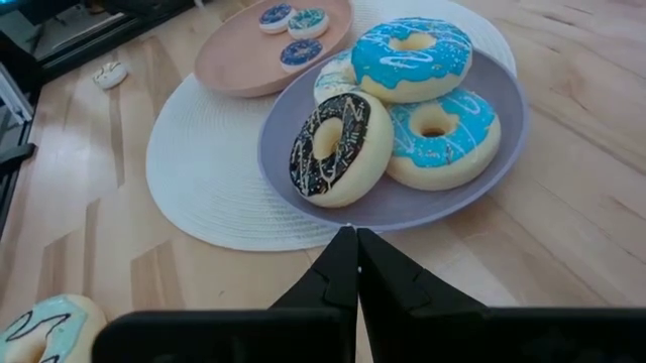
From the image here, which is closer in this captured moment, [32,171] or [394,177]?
[394,177]

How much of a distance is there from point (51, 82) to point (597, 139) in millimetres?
735

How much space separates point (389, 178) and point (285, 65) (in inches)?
7.01

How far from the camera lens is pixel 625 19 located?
271 mm

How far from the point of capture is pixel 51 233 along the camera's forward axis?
0.31 metres

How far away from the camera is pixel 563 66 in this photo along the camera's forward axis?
259 millimetres

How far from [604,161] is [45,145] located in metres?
0.58

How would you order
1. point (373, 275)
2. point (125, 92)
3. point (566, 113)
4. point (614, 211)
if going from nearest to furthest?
1. point (373, 275)
2. point (614, 211)
3. point (566, 113)
4. point (125, 92)

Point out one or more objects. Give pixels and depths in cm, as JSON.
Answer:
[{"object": "purple plate", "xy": [506, 127], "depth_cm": 22.0}]

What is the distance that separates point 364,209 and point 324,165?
0.139 feet

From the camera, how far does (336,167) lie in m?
0.20

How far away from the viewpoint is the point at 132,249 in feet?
0.88

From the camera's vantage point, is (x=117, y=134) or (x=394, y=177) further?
(x=117, y=134)

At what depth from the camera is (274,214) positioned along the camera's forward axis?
249 millimetres

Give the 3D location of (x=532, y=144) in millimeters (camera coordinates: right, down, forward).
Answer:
(144, -27, 225)

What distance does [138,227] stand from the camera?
0.28 m

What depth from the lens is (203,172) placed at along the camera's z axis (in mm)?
299

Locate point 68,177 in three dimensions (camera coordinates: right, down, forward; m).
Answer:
(-0.284, -0.007, 0.361)
